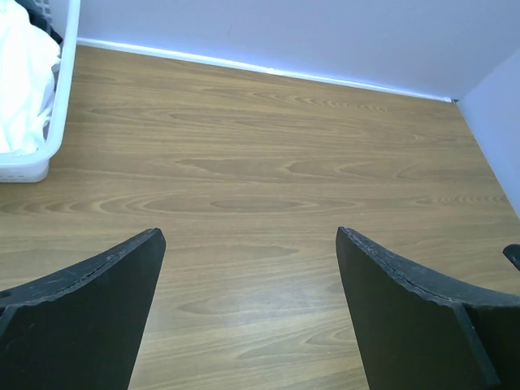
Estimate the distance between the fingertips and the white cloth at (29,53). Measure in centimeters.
42.3
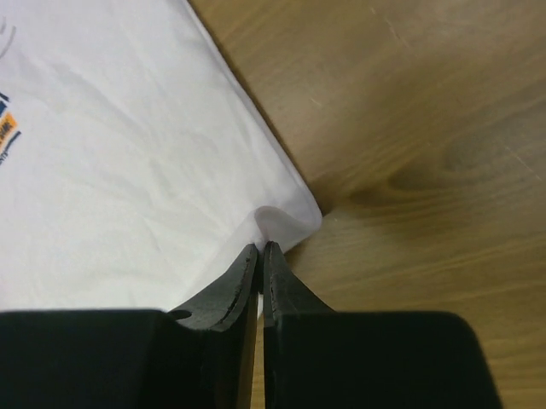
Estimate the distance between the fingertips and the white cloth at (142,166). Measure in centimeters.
10.6
